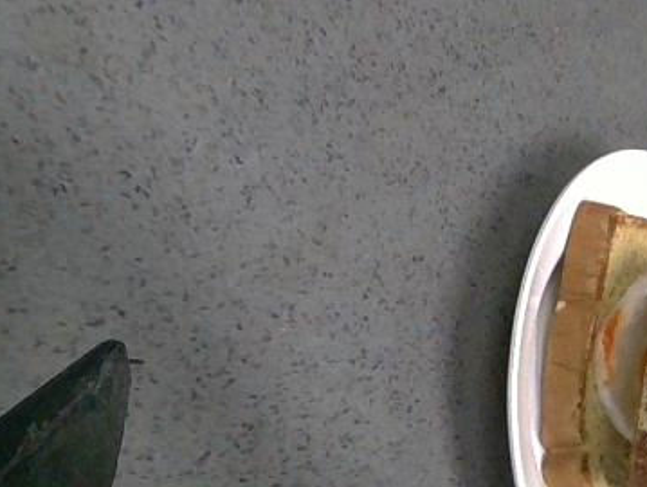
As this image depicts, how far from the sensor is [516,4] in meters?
0.338

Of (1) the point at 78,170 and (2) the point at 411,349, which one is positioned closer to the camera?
(1) the point at 78,170

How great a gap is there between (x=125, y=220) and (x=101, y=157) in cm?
1.9

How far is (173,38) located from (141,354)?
0.313 feet

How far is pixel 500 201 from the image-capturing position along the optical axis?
12.37 inches

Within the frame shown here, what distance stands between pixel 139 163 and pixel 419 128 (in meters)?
0.120

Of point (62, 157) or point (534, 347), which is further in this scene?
point (534, 347)

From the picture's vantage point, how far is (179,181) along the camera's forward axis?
219 millimetres

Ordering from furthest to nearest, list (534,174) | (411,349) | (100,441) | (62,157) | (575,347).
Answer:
(534,174), (575,347), (411,349), (62,157), (100,441)

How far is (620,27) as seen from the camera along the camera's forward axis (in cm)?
40.2

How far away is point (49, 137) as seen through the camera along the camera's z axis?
7.69 inches

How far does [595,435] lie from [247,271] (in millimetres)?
175

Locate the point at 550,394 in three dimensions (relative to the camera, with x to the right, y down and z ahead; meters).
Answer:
(0.098, 0.065, 0.305)

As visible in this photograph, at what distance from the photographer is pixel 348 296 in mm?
258

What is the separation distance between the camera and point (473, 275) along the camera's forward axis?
0.300 metres

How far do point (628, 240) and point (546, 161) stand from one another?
0.059 meters

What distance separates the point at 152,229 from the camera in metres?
0.212

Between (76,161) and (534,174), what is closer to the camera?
(76,161)

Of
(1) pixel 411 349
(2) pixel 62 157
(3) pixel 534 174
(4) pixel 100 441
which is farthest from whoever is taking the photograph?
(3) pixel 534 174

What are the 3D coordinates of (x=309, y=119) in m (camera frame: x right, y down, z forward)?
(-0.005, -0.043, 0.252)

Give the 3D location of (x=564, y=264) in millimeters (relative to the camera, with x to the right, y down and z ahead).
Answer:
(104, 9, 307)

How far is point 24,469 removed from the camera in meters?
0.076

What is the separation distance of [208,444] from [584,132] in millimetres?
253
